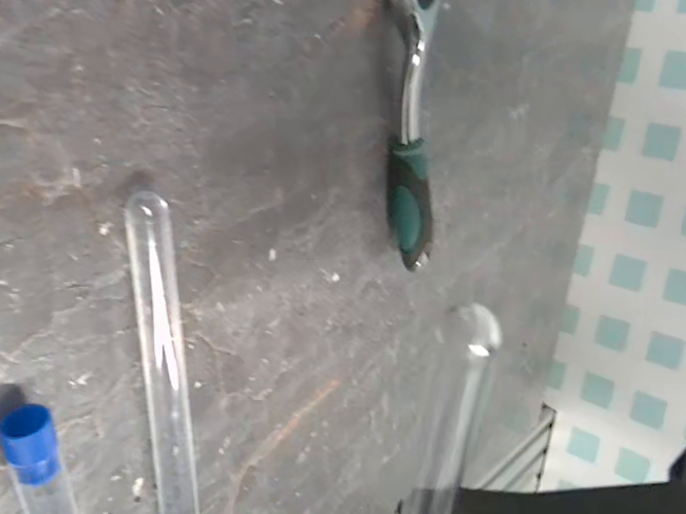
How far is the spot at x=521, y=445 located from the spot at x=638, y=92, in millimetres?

334

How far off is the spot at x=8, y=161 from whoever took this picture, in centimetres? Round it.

18

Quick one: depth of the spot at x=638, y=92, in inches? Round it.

27

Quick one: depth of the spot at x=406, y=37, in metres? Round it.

0.32

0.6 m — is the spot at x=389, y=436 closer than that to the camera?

yes

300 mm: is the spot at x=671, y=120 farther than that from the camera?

yes

